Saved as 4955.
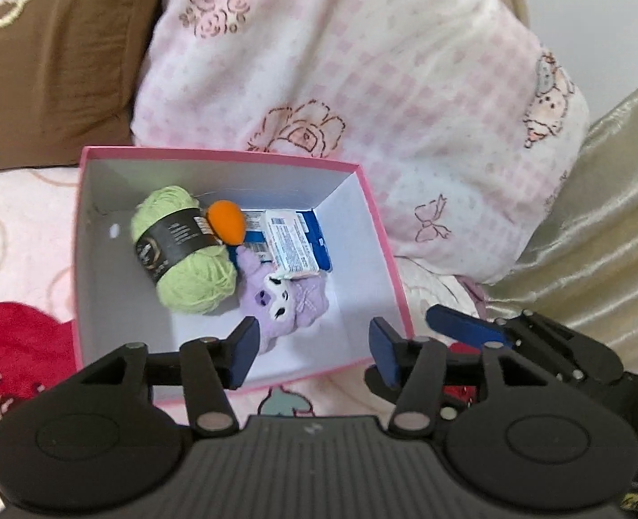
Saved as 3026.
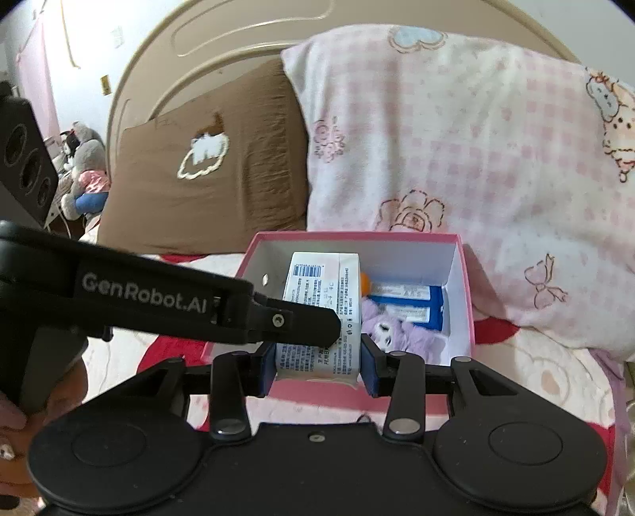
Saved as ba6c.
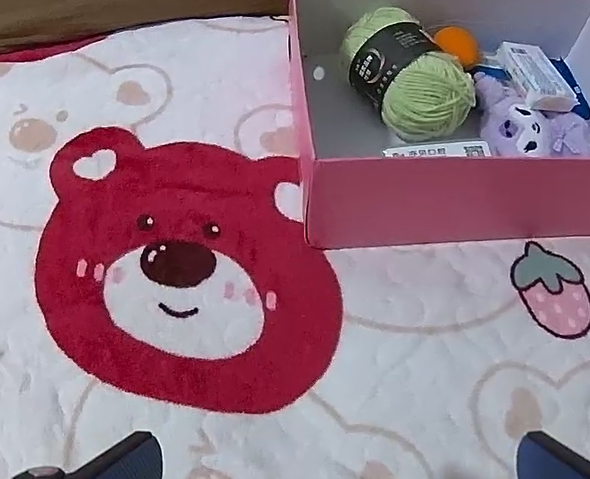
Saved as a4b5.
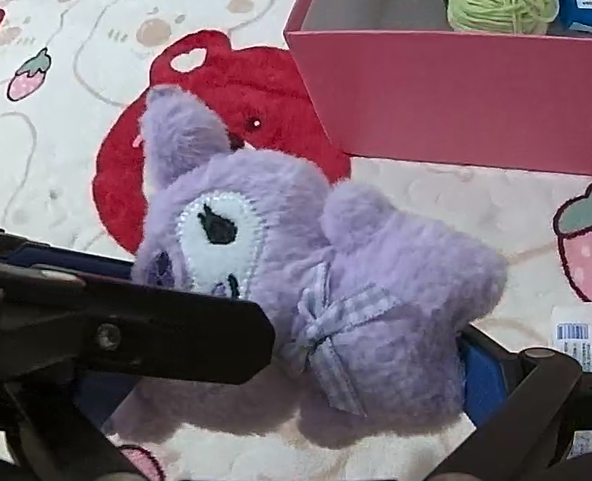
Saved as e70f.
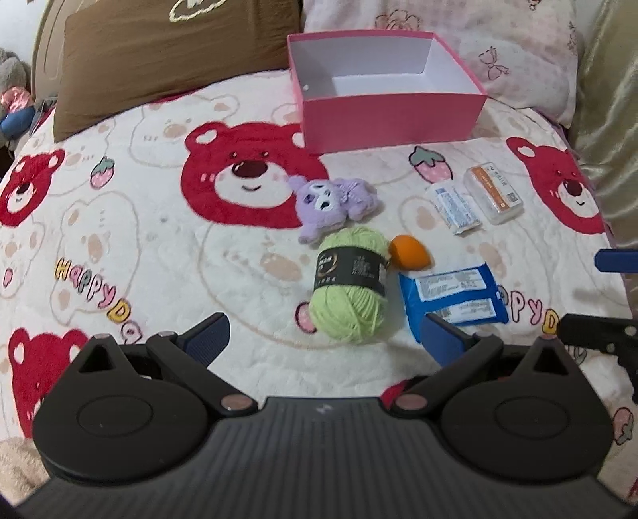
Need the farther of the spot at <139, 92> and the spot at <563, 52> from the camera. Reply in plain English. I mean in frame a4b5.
Looks like the spot at <139, 92>.

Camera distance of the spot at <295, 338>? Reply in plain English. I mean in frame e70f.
30.6 centimeters.

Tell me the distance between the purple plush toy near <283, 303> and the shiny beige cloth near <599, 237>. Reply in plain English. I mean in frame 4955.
About 75.5 centimeters, straight-line.

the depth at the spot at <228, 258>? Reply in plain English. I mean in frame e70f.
It's about 35.3 centimeters away.

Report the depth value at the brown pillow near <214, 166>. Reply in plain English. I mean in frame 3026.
The brown pillow near <214, 166> sits about 49.0 centimeters away.

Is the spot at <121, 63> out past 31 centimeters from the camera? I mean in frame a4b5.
Yes

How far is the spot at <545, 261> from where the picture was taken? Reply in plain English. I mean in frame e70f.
34.8 centimeters from the camera.

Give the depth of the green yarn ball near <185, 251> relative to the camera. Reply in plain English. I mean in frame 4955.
Depth: 26.4 centimeters.

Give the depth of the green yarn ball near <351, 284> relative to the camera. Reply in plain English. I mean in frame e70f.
27.0 centimeters.

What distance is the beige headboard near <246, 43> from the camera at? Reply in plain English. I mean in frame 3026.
I'd say 42.6 centimeters.

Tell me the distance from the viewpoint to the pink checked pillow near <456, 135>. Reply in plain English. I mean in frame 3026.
Depth: 30.7 centimeters.

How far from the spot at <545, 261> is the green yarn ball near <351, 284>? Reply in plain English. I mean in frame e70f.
The distance is about 31.3 centimeters.

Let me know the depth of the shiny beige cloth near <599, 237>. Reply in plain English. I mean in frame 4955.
It's 58.9 centimeters away.

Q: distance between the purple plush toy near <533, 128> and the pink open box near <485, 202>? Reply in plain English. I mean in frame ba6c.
~10.7 centimeters

